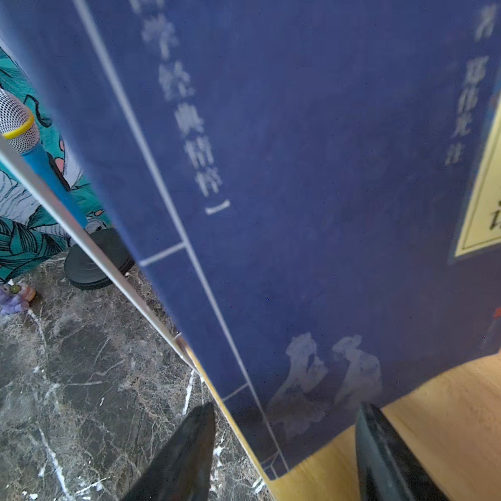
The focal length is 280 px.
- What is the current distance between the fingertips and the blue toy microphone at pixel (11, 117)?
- Roughly 35.9 centimetres.
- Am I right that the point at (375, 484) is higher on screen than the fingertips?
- No.
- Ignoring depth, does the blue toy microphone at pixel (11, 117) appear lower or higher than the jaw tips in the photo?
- Higher.
